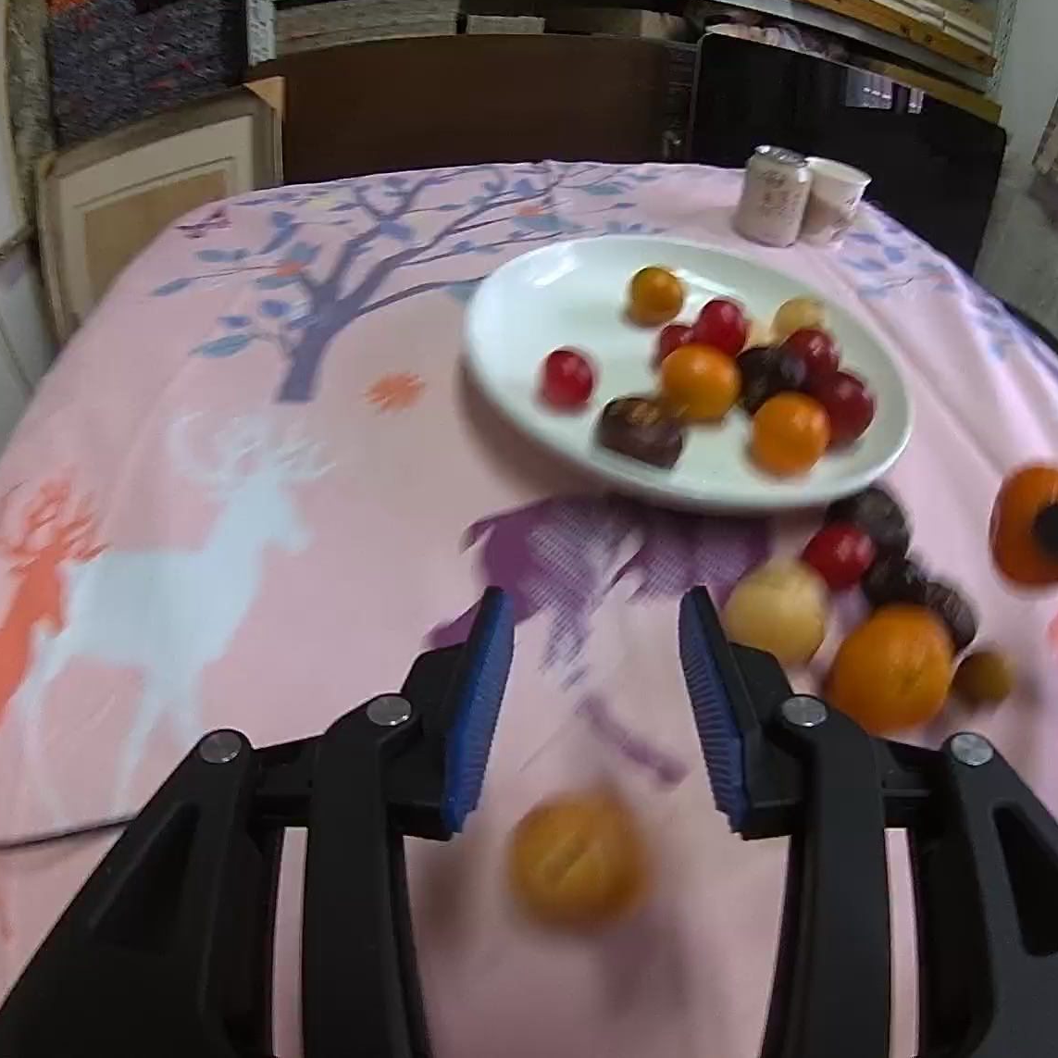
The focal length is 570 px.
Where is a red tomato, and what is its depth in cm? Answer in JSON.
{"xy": [564, 374], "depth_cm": 27.5}
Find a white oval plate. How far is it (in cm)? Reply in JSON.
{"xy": [558, 295], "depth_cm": 35.9}
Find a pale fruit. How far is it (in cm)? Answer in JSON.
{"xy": [775, 613], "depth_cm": 19.6}
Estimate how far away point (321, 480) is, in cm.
25.2
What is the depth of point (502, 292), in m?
0.326
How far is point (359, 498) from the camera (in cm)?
24.8
